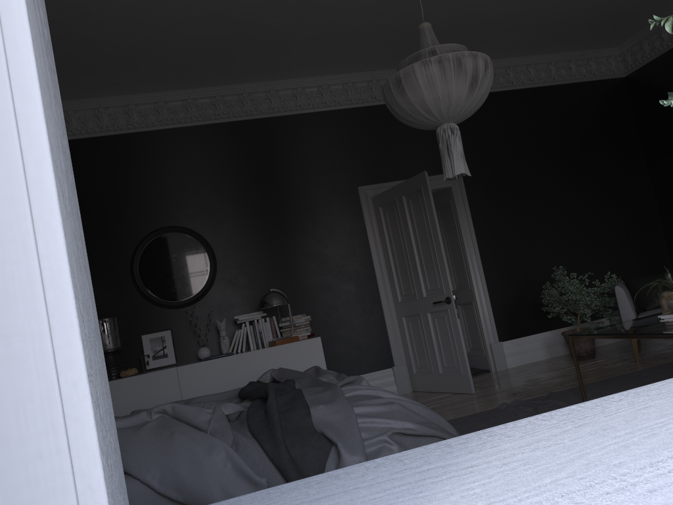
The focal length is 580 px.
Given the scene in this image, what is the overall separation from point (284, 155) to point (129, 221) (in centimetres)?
192

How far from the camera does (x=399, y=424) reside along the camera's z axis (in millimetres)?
2775

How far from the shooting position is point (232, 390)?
4.08 m

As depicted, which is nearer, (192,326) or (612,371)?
(612,371)

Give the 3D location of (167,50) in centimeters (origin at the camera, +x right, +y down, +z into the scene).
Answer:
(-164, -207, 567)

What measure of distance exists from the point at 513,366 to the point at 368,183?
289cm

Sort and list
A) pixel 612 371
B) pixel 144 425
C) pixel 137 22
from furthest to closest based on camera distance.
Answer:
1. pixel 612 371
2. pixel 137 22
3. pixel 144 425

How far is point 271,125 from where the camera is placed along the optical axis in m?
6.93

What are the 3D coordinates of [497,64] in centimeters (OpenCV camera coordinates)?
(211, -261, 763)

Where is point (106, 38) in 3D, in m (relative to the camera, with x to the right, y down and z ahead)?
(-2.06, -2.02, 5.22)

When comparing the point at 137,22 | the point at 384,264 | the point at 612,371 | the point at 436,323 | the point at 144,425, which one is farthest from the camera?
the point at 384,264

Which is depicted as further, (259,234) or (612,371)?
(259,234)

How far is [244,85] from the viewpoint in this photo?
6790mm

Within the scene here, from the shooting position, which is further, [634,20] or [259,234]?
[634,20]

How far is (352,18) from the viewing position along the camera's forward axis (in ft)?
18.9

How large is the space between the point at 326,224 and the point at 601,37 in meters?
4.39

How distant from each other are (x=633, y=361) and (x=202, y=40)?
211 inches

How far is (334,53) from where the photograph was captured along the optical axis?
647 cm

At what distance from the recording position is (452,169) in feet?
13.2

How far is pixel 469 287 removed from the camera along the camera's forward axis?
7.36 m

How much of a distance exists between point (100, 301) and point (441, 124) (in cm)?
416

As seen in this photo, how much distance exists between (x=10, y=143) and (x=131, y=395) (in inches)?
220

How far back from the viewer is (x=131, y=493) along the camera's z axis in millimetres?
2566
